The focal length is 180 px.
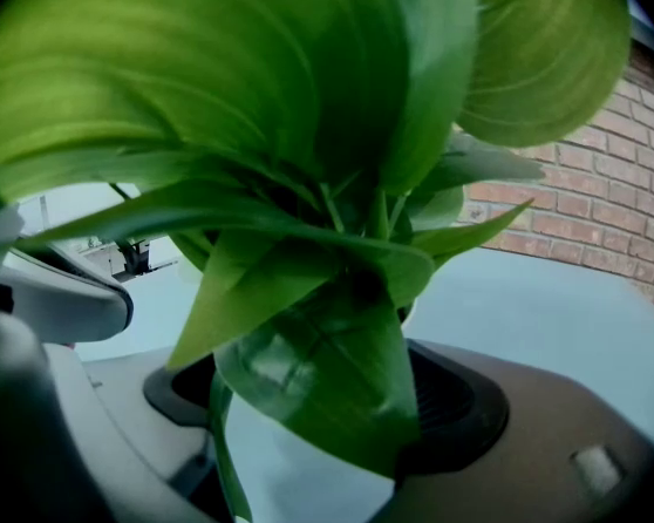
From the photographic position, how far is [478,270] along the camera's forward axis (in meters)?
0.285

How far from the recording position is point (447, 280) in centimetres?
26.6

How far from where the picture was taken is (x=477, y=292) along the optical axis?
0.224m

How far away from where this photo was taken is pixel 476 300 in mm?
207

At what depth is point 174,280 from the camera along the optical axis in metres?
0.322

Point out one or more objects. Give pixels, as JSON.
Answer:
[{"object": "leaves", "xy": [325, 252]}]

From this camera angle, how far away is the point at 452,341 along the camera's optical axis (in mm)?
155

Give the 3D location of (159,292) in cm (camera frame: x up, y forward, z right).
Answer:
(-6.7, 27.3, -33.9)

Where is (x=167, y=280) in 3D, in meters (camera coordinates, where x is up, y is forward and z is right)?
(-0.049, 0.324, -0.374)

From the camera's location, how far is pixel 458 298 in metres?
0.218

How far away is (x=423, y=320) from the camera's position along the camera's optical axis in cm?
19.1
